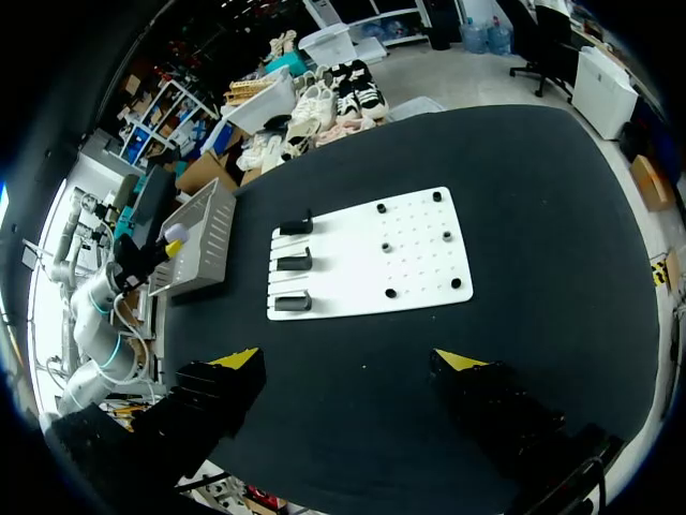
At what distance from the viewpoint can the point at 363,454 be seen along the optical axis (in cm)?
23.3

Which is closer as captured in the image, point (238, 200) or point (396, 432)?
point (396, 432)

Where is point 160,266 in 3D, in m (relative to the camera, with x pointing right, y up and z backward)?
(-0.585, 0.009, -0.528)

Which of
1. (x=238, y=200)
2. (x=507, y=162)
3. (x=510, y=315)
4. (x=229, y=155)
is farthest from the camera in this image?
(x=229, y=155)

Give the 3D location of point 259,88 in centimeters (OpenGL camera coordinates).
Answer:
(-48.5, 100.0, -88.1)

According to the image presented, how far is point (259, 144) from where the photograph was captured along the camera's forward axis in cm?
88.7

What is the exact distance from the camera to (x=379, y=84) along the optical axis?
1589 mm

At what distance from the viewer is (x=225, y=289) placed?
42.1 centimetres

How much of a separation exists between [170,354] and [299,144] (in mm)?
814

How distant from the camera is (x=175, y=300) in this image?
1.713ft

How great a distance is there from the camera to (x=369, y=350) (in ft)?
0.901

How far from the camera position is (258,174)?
89.4 cm

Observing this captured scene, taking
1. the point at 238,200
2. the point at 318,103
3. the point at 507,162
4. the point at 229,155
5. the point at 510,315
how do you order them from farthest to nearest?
the point at 229,155, the point at 318,103, the point at 238,200, the point at 507,162, the point at 510,315

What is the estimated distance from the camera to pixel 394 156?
1.118 ft

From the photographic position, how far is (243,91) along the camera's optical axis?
2.897ft

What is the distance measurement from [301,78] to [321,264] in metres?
1.159

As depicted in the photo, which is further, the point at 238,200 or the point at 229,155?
the point at 229,155

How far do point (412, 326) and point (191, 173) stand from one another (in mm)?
1674

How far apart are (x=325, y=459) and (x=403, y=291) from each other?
0.910 feet

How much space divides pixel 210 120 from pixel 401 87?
2.776 m

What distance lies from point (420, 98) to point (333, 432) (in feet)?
6.328

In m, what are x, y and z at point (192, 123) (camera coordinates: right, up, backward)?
(-2.400, 2.250, -2.329)
